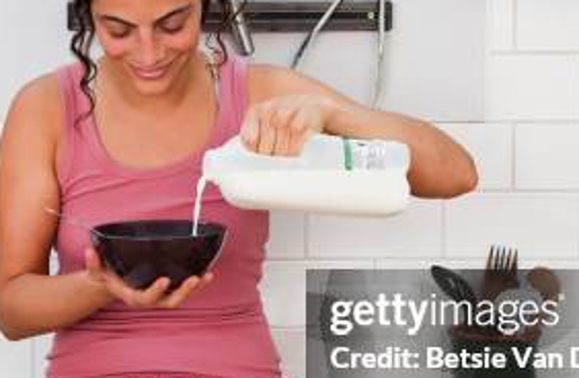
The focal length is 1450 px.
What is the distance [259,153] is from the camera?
173 cm

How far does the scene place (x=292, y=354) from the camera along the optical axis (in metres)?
2.34

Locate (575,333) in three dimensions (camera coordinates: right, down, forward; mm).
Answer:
(467, 237, 2414)

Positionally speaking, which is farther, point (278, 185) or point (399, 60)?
point (399, 60)

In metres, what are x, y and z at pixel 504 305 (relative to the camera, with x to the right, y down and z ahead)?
(0.34, 0.18, 2.34)

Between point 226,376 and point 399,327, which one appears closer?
point 226,376

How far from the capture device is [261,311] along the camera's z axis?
6.90 feet

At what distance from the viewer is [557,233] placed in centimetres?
237

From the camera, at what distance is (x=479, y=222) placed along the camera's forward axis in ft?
7.73

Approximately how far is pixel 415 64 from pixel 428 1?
0.10 m

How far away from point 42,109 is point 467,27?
72 centimetres

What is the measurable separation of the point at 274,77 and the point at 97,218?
33 centimetres

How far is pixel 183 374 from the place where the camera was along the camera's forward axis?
6.37 ft

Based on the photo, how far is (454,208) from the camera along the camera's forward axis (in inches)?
92.5

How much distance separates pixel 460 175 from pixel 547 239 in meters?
0.39

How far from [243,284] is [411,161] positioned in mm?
295

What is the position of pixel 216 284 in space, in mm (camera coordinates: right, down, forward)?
(-101, 132, 2015)

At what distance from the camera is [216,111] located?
6.66 feet

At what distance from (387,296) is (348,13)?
46cm

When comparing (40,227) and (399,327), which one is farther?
(399,327)

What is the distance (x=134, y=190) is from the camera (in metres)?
1.98
